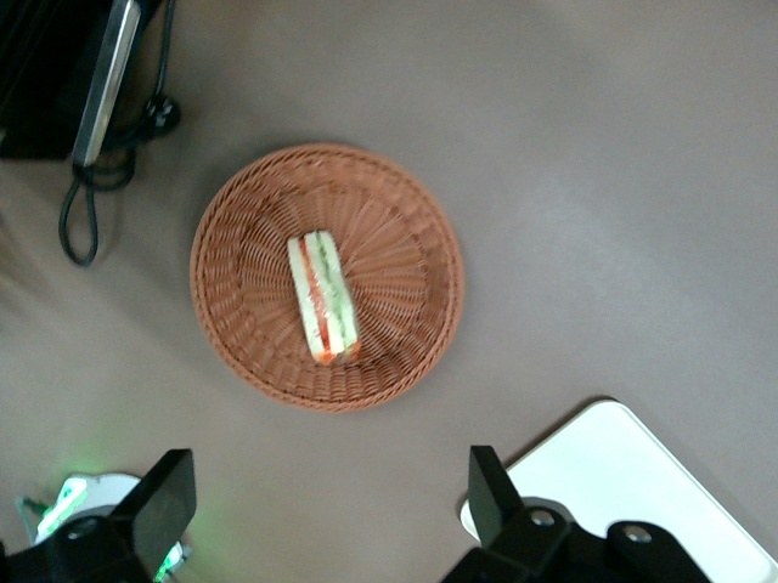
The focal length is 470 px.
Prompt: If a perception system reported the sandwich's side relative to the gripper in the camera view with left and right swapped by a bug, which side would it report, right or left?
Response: right

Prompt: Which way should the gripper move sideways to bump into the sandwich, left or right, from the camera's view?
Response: left

